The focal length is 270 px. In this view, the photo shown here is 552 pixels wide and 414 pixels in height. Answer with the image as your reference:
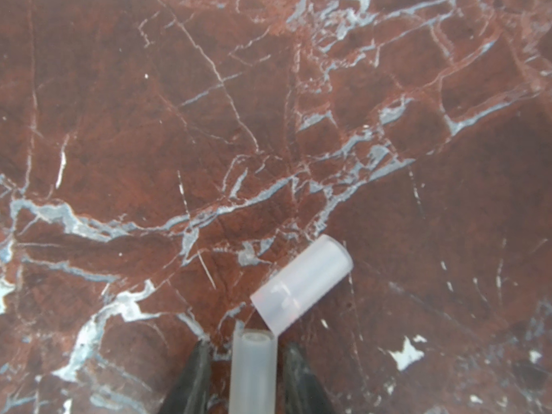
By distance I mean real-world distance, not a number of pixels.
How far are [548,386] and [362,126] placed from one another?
0.388 feet

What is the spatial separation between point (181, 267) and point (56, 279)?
4.6 cm

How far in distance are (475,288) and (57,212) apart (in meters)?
0.167

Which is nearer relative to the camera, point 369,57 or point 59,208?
point 59,208

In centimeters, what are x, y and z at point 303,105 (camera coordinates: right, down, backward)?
(1.1, -4.1, -11.7)

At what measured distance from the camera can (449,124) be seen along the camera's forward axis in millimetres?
128

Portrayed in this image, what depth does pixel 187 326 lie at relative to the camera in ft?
0.320

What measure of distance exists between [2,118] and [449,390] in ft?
0.653

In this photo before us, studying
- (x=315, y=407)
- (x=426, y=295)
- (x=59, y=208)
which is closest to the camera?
(x=315, y=407)

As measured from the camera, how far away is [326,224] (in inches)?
4.41

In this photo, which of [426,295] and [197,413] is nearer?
[197,413]

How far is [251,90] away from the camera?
0.372ft

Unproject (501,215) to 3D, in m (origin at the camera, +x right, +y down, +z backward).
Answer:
(0.094, 0.003, -0.126)

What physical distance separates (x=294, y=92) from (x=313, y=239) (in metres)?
0.059

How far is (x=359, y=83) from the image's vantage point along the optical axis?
0.403 feet

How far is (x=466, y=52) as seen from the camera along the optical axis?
134 millimetres

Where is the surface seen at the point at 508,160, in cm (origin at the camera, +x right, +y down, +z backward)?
(10.0, -1.9, -13.1)

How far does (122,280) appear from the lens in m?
0.095

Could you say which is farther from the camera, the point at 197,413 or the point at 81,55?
the point at 81,55

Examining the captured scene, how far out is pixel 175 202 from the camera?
0.335ft

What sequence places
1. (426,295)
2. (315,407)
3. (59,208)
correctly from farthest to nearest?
(426,295)
(59,208)
(315,407)

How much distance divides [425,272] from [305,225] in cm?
5.1

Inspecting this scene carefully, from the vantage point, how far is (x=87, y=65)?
0.335 ft
